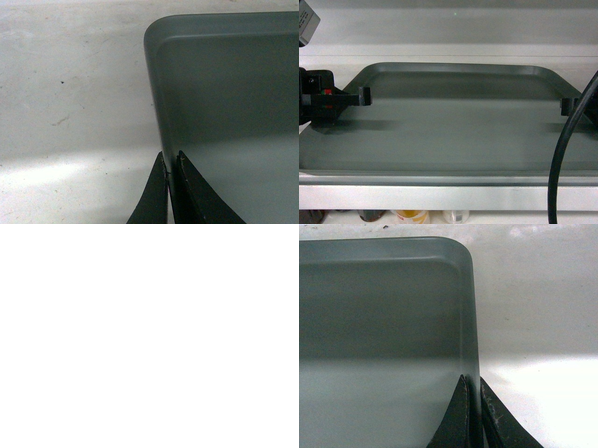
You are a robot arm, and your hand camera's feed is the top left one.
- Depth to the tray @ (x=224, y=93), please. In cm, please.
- 13.4 centimeters
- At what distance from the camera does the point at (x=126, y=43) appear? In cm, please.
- 21.1 centimeters
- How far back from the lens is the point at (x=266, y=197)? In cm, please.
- 9.6 centimeters
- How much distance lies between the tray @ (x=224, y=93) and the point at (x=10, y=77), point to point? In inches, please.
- 7.6 inches
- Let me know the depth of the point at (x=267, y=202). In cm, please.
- 9.5 centimeters
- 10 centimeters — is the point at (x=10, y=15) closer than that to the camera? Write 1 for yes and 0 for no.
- 0
